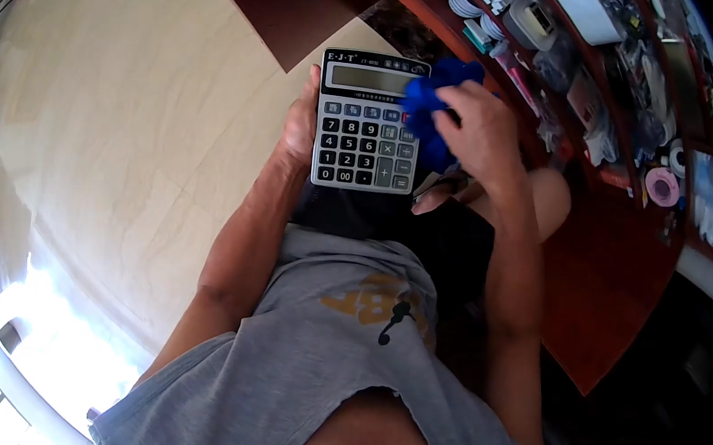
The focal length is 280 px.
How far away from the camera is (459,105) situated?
0.828 feet

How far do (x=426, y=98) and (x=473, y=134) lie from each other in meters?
0.077

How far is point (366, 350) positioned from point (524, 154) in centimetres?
86.4

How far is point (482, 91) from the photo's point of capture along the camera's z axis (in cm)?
24.0

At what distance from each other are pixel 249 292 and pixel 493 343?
330 mm

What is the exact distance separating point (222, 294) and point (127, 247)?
0.867 m

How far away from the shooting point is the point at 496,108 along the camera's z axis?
232 mm

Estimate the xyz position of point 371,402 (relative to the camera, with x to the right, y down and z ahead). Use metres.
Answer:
(0.016, 0.150, 0.194)

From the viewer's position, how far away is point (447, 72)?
298mm

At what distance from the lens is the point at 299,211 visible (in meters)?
0.399

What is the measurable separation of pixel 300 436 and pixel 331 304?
0.185 metres

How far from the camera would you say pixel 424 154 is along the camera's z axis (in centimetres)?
34.4

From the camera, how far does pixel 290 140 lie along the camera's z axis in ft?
1.033

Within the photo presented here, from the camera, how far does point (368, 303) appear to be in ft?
1.070

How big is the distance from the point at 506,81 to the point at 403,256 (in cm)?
68.9

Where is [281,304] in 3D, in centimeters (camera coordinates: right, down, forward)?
(-9.6, 10.7, 33.6)

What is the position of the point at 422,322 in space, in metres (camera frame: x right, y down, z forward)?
(0.089, 0.132, 0.343)

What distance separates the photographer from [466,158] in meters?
0.267
